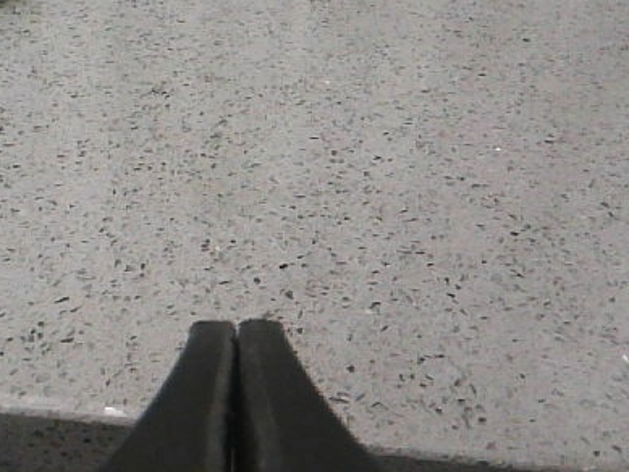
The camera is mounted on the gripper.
which nearer the point at (445, 141) vs the point at (569, 256):
the point at (569, 256)
which nearer the point at (547, 265) vs the point at (254, 7):
the point at (547, 265)
the point at (508, 316) depth estimate:
0.224 meters
depth at the point at (510, 238):
0.250 meters
the point at (193, 183) observed depth:
0.252 meters
